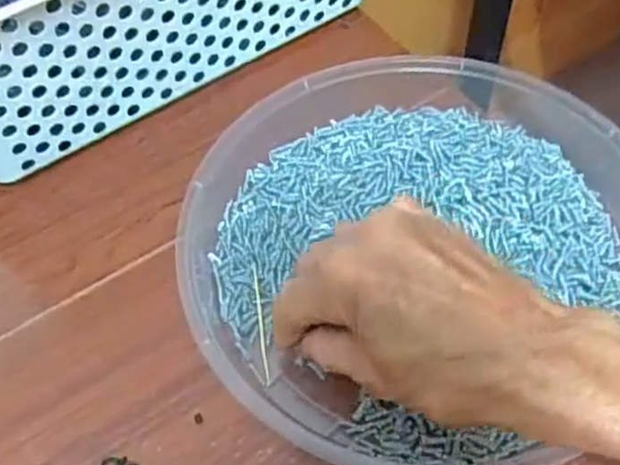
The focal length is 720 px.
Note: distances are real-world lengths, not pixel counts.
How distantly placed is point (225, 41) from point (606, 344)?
0.30 metres

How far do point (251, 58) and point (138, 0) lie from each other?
10.2cm

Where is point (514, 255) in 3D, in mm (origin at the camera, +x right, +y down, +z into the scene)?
(101, 12, 354)

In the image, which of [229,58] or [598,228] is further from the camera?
[229,58]

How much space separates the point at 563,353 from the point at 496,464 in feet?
0.29

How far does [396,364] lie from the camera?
258 mm

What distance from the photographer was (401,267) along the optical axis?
262 millimetres

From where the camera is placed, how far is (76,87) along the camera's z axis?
401 mm

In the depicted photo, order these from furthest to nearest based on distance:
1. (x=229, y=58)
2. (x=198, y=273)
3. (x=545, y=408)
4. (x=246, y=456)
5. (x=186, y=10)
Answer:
(x=229, y=58) > (x=186, y=10) > (x=198, y=273) > (x=246, y=456) > (x=545, y=408)

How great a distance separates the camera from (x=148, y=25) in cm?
40.1

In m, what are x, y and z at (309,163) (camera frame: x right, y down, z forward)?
(0.000, -0.039, 0.405)

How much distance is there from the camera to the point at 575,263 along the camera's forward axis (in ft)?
1.17

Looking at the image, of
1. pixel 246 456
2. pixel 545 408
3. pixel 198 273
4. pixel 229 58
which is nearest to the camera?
pixel 545 408

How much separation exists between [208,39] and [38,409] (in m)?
0.23

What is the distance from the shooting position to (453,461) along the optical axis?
1.015ft

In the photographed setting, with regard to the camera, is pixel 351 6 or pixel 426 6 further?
pixel 426 6

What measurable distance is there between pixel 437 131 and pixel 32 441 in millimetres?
263

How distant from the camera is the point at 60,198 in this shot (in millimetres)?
426

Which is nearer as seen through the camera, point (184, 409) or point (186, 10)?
point (184, 409)

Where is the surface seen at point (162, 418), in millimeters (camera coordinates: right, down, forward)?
(-70, 89, 339)

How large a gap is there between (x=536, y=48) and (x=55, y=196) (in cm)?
95.3

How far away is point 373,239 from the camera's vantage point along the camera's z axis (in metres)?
0.27

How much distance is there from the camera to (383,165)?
389 millimetres
